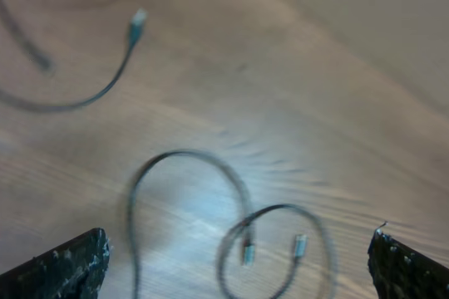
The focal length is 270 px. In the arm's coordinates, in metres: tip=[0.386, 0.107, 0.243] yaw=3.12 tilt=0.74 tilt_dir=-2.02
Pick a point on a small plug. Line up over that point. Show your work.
Small plug: at (300, 247)
Spot straight below the gripper: (167, 215)
Error right in the picture ≈ 0.185 m
Error up in the picture ≈ -0.045 m
Picture right, in the arm's axes = (cos(yaw), sin(yaw)) = (cos(3.12), sin(3.12)) = (-1.000, 0.022)
Picture up, in the arm's axes = (-sin(yaw), cos(yaw)) = (-0.022, -1.000)
Move = error right · picture right + error up · picture up = 0.185 · (-1.000, 0.022) + (-0.045) · (-0.022, -1.000) = (-0.184, 0.049) m
Target = tip + move = (0.386, 0.107) + (-0.184, 0.049) = (0.202, 0.156) m
Length of the move = √((-0.184)² + 0.049²) = 0.190 m
Lined up already (within 0.02 m)? 0.190 ≥ 0.02, so no
